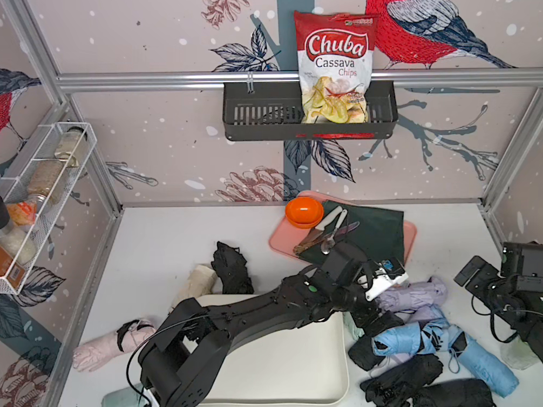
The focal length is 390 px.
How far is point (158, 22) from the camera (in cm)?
88.1
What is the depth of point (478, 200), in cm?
126.7
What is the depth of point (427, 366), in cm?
83.8
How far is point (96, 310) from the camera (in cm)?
100.6
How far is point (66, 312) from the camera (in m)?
1.026
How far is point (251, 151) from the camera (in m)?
1.154
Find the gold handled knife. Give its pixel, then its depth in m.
(318, 230), 1.156 m
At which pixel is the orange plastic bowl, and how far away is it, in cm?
(301, 212), 115.2 cm
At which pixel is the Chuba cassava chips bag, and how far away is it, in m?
(334, 50), 0.827 m
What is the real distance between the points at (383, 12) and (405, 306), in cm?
67.8
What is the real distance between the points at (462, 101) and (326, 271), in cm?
67.8
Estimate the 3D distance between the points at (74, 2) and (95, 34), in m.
0.066
